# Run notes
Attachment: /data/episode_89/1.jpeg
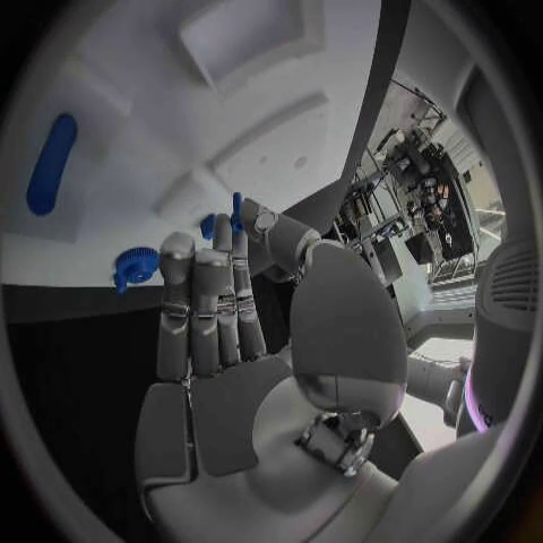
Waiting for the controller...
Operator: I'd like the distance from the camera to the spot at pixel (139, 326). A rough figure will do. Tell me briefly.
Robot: 14 inches.
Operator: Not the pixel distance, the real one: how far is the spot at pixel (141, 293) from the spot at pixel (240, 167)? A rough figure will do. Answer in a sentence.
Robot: I'd say 12 inches.
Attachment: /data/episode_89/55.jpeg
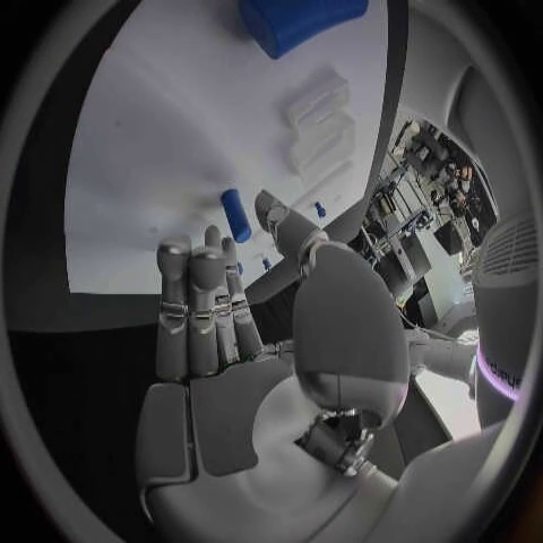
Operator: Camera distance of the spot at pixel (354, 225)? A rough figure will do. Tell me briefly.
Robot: Close to 19 inches.
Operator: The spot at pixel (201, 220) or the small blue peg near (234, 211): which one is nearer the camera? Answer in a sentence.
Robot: Pretty sure it's the small blue peg near (234, 211).
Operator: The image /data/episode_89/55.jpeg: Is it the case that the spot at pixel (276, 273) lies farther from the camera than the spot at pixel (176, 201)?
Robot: yes
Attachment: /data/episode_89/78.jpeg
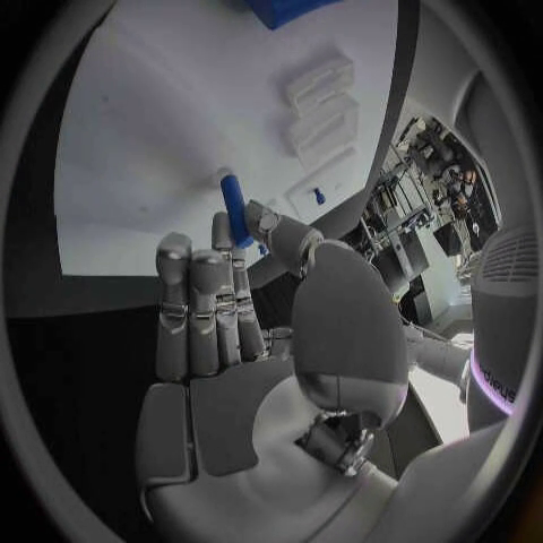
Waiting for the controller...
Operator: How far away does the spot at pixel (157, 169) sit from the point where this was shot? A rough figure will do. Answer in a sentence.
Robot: It's 4 inches away.
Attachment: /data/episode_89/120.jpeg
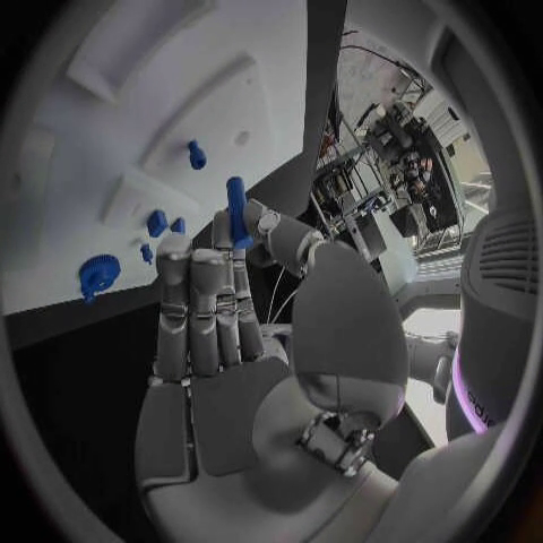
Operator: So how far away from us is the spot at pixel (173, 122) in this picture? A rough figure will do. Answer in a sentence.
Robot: The camera is 3 inches from the spot at pixel (173, 122).
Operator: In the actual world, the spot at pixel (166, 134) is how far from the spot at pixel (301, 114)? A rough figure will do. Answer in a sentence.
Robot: The distance is about 6 inches.
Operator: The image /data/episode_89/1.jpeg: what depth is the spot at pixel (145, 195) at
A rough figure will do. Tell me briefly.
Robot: Roughly 4 inches.
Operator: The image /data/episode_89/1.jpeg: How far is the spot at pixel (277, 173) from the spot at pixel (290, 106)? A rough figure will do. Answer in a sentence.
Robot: It comes to 3 inches.
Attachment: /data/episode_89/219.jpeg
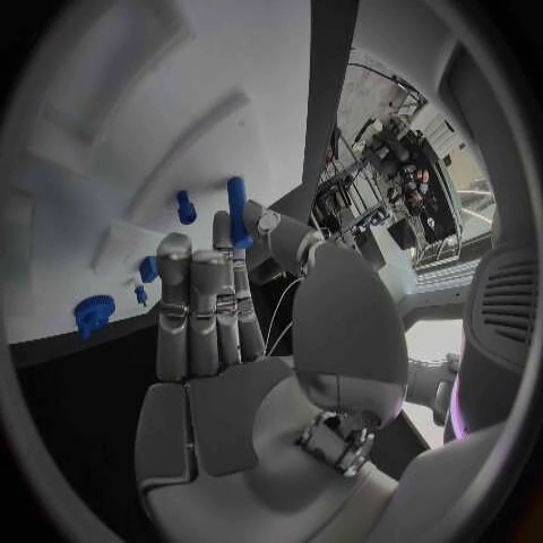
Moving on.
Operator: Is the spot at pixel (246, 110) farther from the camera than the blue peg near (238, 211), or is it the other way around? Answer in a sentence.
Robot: The blue peg near (238, 211) is farther.
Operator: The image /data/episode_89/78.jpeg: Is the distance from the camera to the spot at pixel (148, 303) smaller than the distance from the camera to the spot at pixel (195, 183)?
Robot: no
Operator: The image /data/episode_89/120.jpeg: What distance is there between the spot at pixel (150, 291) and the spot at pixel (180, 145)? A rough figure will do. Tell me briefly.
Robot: About 14 inches apart.
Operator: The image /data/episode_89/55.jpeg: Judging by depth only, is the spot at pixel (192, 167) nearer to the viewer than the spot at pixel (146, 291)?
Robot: yes
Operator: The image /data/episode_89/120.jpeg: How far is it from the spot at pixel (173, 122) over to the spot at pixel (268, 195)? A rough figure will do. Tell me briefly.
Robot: About 9 inches.
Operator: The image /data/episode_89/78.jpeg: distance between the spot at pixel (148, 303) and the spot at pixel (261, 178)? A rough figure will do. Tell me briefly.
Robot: Roughly 15 inches.
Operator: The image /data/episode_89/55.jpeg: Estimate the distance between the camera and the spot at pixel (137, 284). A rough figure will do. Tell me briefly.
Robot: Estimated at 7 inches.
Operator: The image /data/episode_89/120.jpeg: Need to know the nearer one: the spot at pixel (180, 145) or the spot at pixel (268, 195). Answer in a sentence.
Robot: The spot at pixel (180, 145) is the nearer one.
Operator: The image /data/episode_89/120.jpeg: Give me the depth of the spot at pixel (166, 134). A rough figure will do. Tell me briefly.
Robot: 3 inches from the camera.
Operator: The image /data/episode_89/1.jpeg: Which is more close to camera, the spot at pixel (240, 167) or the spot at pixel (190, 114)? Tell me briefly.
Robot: The spot at pixel (190, 114).
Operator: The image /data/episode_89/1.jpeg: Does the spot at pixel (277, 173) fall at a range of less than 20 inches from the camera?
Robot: yes
